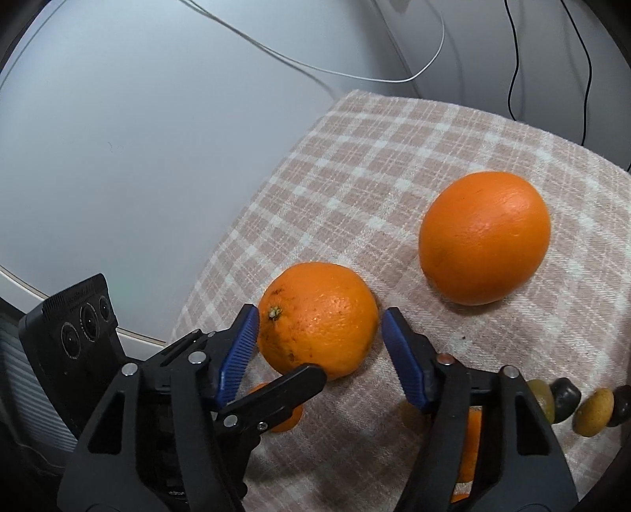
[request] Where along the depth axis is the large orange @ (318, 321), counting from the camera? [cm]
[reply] approximately 11.1cm
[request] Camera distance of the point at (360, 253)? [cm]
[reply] approximately 17.2cm
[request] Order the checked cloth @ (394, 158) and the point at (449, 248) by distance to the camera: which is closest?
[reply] the point at (449, 248)
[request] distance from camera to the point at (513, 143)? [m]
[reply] approximately 0.132m
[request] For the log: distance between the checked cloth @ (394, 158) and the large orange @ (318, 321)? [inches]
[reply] approximately 6.1in
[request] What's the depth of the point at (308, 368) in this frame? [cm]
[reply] approximately 9.8cm
